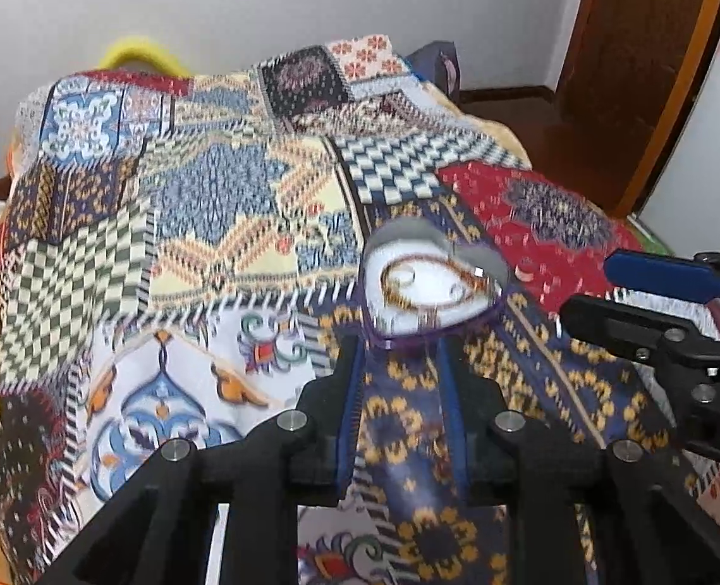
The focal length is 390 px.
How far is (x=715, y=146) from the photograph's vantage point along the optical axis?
2.255 ft

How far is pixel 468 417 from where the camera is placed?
0.276 ft

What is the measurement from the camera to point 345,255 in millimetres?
296

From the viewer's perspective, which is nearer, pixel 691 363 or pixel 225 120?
pixel 691 363

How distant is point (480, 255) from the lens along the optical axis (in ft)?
0.84

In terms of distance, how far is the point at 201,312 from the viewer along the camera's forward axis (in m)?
0.25

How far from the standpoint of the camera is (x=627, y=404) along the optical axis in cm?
20.0

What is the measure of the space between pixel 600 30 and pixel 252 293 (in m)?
2.09

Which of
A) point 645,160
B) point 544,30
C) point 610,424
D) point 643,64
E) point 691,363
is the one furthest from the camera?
point 544,30

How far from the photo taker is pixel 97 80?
45.3 cm

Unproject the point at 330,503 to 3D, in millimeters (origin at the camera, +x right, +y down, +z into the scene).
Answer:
(-7, 46, 75)

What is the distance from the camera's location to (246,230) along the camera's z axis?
0.948 feet

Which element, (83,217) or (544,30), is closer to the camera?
(83,217)

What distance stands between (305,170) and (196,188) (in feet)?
0.33

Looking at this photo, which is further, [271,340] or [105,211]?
[105,211]

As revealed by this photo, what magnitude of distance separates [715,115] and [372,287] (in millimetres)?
1147

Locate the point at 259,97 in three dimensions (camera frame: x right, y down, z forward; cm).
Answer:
(-19.2, -34.7, 63.0)

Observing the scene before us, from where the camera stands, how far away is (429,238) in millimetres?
276

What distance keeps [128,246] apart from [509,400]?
304 mm

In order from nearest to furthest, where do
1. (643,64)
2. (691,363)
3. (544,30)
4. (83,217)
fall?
(691,363) → (83,217) → (643,64) → (544,30)

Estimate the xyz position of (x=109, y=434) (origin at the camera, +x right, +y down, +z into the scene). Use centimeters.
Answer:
(-13.6, 7.9, 16.8)

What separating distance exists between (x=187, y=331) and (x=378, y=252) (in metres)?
0.14

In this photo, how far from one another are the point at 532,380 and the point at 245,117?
1.755 ft
